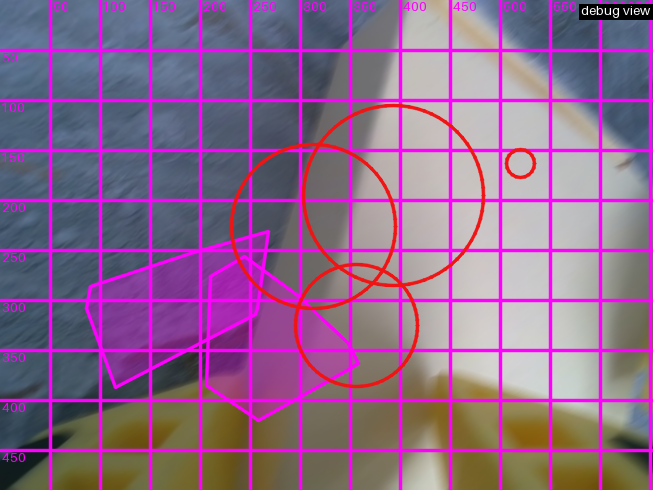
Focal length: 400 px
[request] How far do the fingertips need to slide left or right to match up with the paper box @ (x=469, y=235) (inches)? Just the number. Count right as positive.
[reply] +1.3
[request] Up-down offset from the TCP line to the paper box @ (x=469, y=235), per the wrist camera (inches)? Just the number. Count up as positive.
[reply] +1.2
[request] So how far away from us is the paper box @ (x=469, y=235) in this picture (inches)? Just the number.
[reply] 4.0
